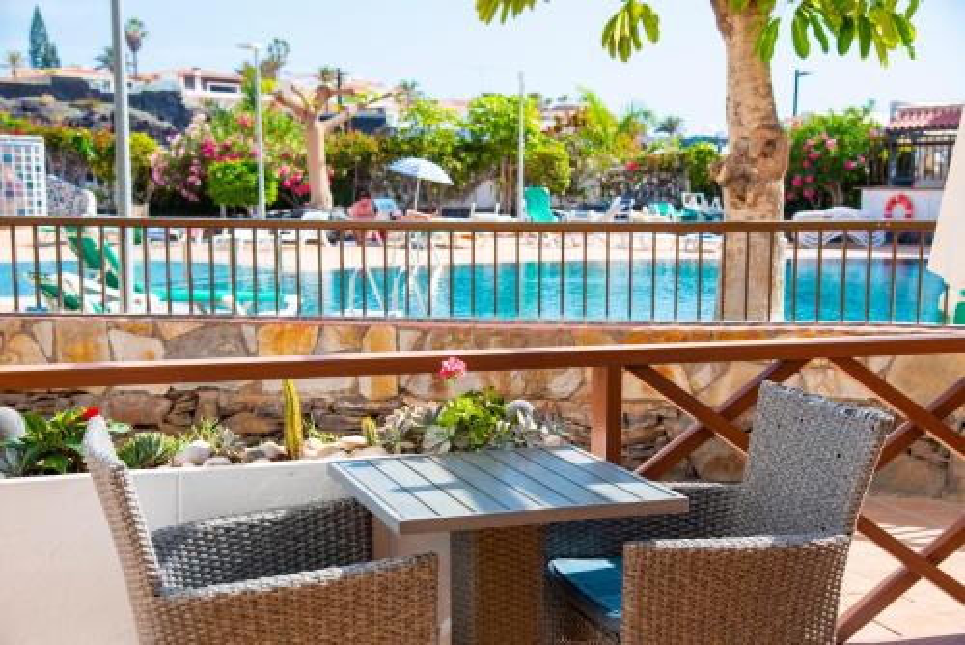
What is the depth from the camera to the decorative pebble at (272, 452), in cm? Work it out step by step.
Edge pixels: (259, 450), (286, 450)
True size across the view ≈ 11.5 cm
Size in pixels = 286 − 259 = 27 px
Focal length ≈ 1190 px
Distance = focal length × true size ÷ size in pixels = 1190 × 11.5 ÷ 27 = 506.9 cm
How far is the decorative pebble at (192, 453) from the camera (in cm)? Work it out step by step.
Edge pixels: (175, 454), (213, 452)
True size across the view ≈ 15.6 cm
Size in pixels = √((213 − 175)² + (454 − 452)²) = 38 px
Distance = focal length × true size ÷ size in pixels = 1190 × 15.6 ÷ 38 = 488.5 cm
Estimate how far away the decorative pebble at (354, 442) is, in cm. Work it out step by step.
Edge pixels: (337, 444), (368, 440)
True size across the view ≈ 12.9 cm
Size in pixels = √((368 − 337)² + (444 − 440)²) = 31 px
Distance = focal length × true size ÷ size in pixels = 1190 × 12.9 ÷ 31 = 495.2 cm
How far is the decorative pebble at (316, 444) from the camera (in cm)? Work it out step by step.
Edge pixels: (303, 442), (328, 444)
True size across the view ≈ 10.9 cm
Size in pixels = √((328 − 303)² + (444 − 442)²) = 25 px
Distance = focal length × true size ÷ size in pixels = 1190 × 10.9 ÷ 25 = 518.8 cm
